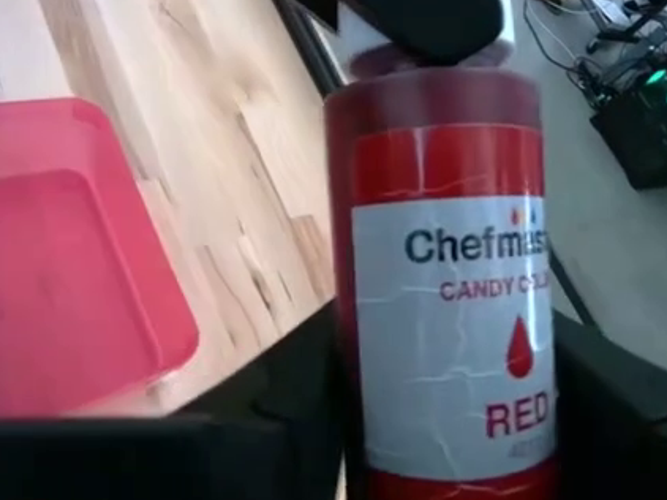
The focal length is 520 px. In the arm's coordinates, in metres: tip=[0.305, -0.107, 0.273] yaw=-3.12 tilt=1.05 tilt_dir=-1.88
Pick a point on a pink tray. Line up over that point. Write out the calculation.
Pink tray: at (37, 321)
Where the gripper would land: (174, 488)
Offset right in the picture ~ -0.103 m
Offset up in the picture ~ 0.085 m
Picture right, in the arm's axes = (cos(yaw), sin(yaw)) = (cos(-3.12), sin(-3.12)) = (-1.000, -0.022)
Picture up, in the arm's axes = (-sin(yaw), cos(yaw)) = (0.022, -1.000)
Move = offset right * picture right + offset up * picture up = -0.103 * (-1.000, -0.022) + 0.085 * (0.022, -1.000) = (0.105, -0.083) m
New position = tip + move = (0.305, -0.107) + (0.105, -0.083) = (0.410, -0.190) m
Length of the move = sqrt(0.105**2 + (-0.083)**2) = 0.134 m
Lined up before the move (within 0.02 m)? 0.134 >= 0.02, so no
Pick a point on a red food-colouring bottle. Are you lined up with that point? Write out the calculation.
Red food-colouring bottle: at (435, 128)
Where the gripper would land: (174, 488)
Offset right in the picture ~ -0.029 m (as if seen from straight overhead; perspective puts the point's pixel right of the landing spot)
Offset up in the picture ~ 0.005 m
Picture right, in the arm's axes = (cos(yaw), sin(yaw)) = (cos(-3.12), sin(-3.12)) = (-1.000, -0.022)
Picture up, in the arm's axes = (-sin(yaw), cos(yaw)) = (0.022, -1.000)
Move = offset right * picture right + offset up * picture up = -0.029 * (-1.000, -0.022) + 0.005 * (0.022, -1.000) = (0.029, -0.004) m
New position = tip + move = (0.305, -0.107) + (0.029, -0.004) = (0.334, -0.111) m
Length of the move = sqrt(0.029**2 + (-0.004)**2) = 0.029 m
Lined up (within 0.02 m)? 0.029 >= 0.02, so no
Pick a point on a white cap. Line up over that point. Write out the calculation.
White cap: at (372, 54)
Where the gripper would land: (174, 488)
Offset right in the picture ~ -0.037 m (as if seen from straight overhead; perspective puts the point's pixel right of the landing spot)
Offset up in the picture ~ 0.021 m
Picture right, in the arm's axes = (cos(yaw), sin(yaw)) = (cos(-3.12), sin(-3.12)) = (-1.000, -0.022)
Picture up, in the arm's axes = (-sin(yaw), cos(yaw)) = (0.022, -1.000)
Move = offset right * picture right + offset up * picture up = -0.037 * (-1.000, -0.022) + 0.021 * (0.022, -1.000) = (0.037, -0.020) m
New position = tip + move = (0.305, -0.107) + (0.037, -0.020) = (0.342, -0.127) m
Length of the move = sqrt(0.037**2 + (-0.020)**2) = 0.042 m
Lined up before the move (within 0.02 m)? 0.042 >= 0.02, so no
